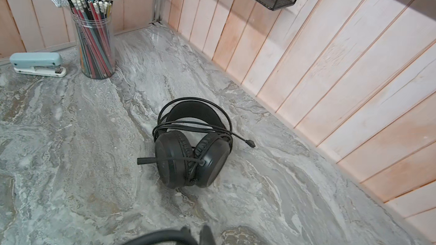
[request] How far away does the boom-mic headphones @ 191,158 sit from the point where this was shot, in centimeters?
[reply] approximately 35.1 centimeters
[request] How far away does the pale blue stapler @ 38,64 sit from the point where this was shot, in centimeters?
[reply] approximately 48.1 centimeters
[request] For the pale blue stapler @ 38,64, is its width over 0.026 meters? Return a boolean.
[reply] true
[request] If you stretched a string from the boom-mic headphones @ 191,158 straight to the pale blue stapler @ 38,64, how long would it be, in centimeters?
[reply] approximately 41.7 centimeters
